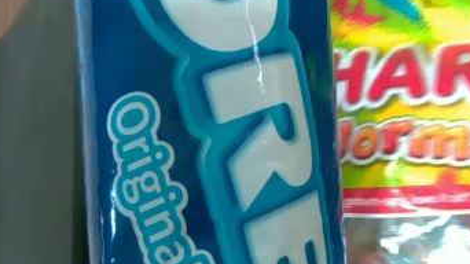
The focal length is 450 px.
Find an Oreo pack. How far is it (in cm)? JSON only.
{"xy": [205, 59], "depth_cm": 6.8}
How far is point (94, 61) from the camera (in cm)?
6.7
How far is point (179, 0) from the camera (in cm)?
6.8
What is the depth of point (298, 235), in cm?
7.0
